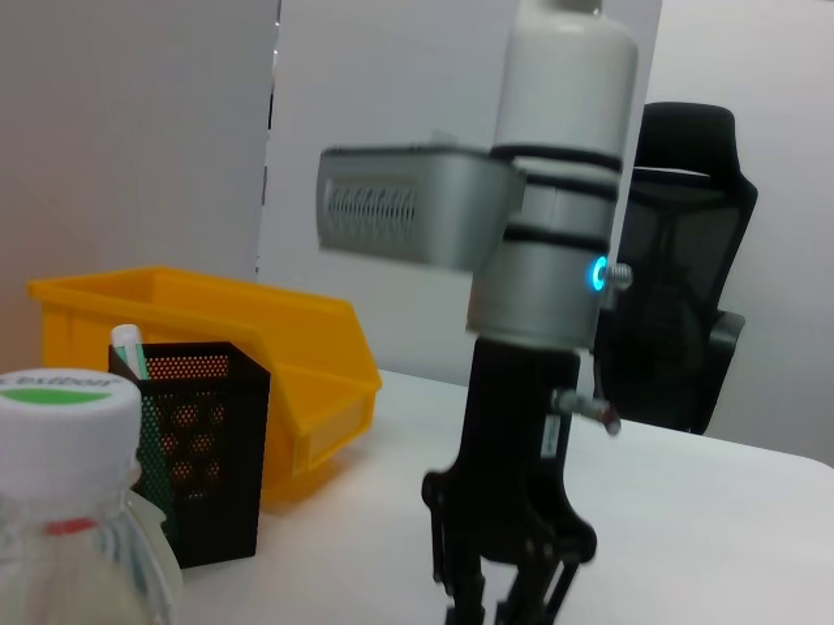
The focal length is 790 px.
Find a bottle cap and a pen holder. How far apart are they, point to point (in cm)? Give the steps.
Bottle cap: at (59, 405), depth ≈ 15.4 cm
Pen holder: at (203, 443), depth ≈ 42.2 cm
Gap across the image ≈ 6.5 cm
Depth gap = 42.2 - 15.4 = 26.8 cm
Straight-line distance = sqrt(gap across the image^2 + depth gap^2) = sqrt(6.5^2 + 26.8^2) = 27.6 cm
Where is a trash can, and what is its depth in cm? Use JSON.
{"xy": [261, 339], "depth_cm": 48.8}
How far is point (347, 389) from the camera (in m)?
0.614
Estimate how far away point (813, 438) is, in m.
2.518
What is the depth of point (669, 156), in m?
2.231
